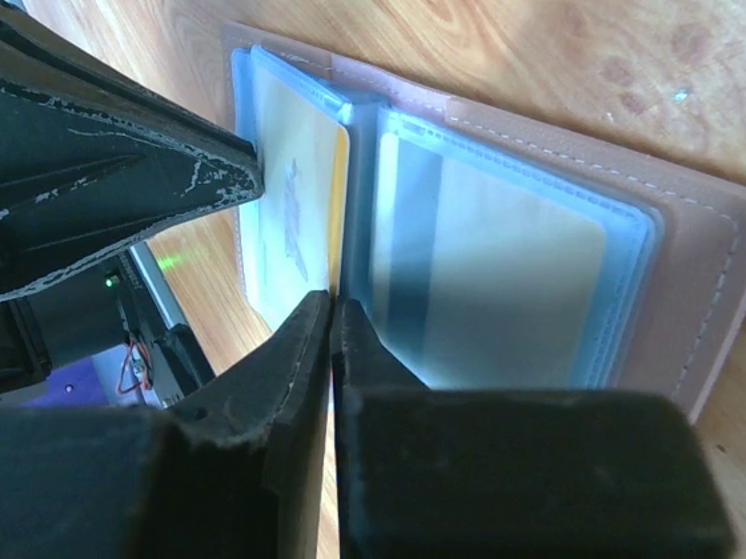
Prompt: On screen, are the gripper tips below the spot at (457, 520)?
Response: no

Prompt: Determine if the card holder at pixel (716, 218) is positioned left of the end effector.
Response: no

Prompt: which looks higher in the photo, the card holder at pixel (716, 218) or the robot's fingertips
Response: the card holder at pixel (716, 218)

